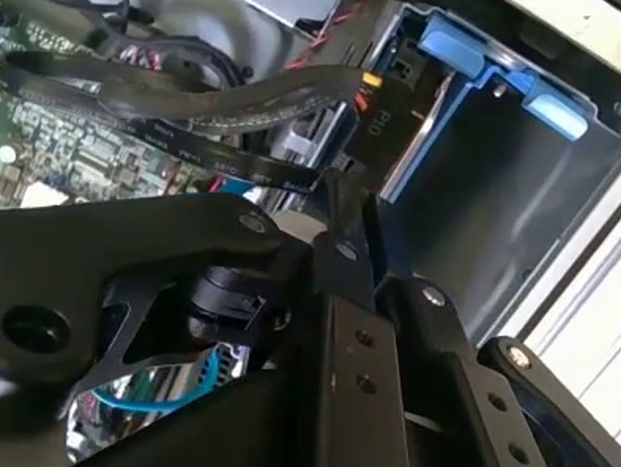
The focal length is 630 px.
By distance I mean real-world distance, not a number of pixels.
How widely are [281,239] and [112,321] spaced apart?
0.035 metres

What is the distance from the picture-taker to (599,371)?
1.201 feet

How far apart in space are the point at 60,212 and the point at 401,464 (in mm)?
59

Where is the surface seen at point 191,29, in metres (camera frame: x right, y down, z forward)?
(-0.056, -0.096, 0.296)

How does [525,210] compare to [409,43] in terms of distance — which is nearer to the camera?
[409,43]

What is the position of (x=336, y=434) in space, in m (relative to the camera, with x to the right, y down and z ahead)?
(0.003, 0.024, 0.074)

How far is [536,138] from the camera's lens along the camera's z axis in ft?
0.710

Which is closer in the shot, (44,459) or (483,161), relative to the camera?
(44,459)

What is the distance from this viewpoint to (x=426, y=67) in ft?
0.528

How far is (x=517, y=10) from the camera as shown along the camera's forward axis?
15.0cm

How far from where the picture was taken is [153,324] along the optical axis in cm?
10.7

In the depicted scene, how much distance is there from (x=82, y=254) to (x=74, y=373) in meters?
0.021

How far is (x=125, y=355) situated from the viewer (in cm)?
10.1

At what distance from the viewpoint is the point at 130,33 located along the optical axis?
0.940 ft

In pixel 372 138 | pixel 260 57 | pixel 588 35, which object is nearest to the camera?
pixel 588 35

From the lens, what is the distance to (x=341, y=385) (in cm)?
8.2

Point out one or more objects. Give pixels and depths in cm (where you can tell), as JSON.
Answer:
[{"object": "black connector", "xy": [371, 101], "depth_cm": 16.0}, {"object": "flat black disk wire", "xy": [221, 108]}]

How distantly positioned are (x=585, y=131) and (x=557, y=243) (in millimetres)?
31
